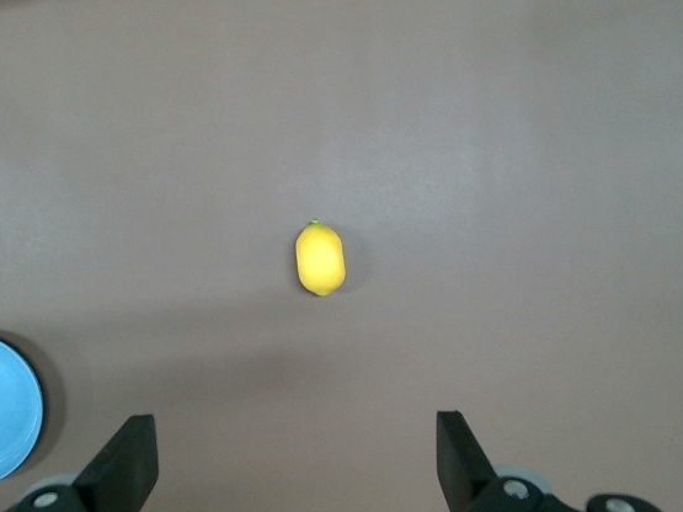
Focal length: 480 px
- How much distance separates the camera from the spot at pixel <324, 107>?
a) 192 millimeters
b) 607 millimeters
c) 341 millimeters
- b) 607 millimeters
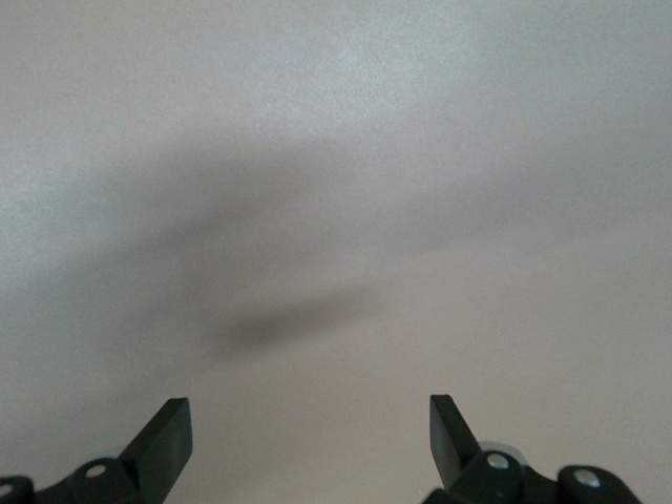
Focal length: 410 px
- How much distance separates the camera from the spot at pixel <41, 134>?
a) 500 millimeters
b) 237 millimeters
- b) 237 millimeters
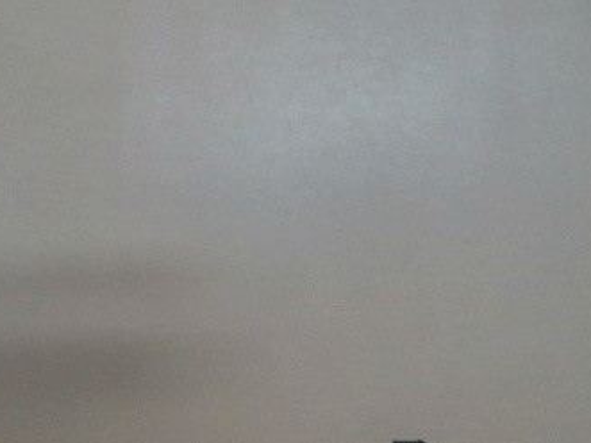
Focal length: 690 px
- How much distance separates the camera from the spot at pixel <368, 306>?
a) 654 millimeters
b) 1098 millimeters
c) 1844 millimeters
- a) 654 millimeters
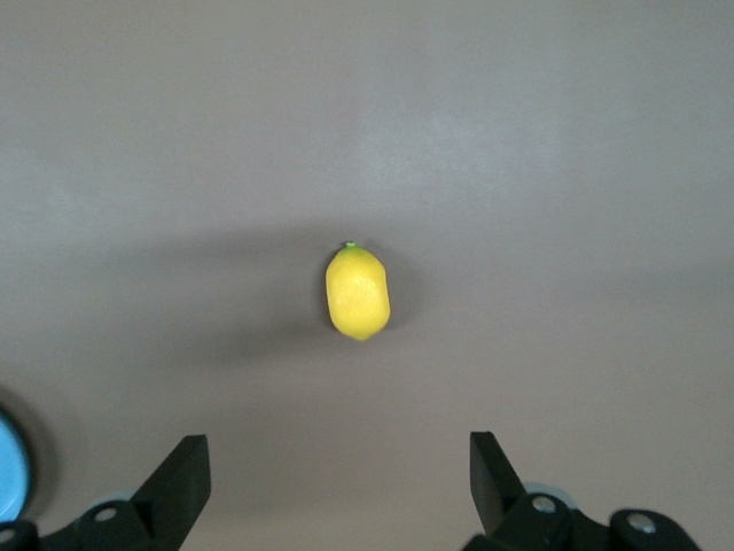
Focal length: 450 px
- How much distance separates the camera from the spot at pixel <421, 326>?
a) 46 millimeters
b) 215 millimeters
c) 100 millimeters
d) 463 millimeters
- d) 463 millimeters
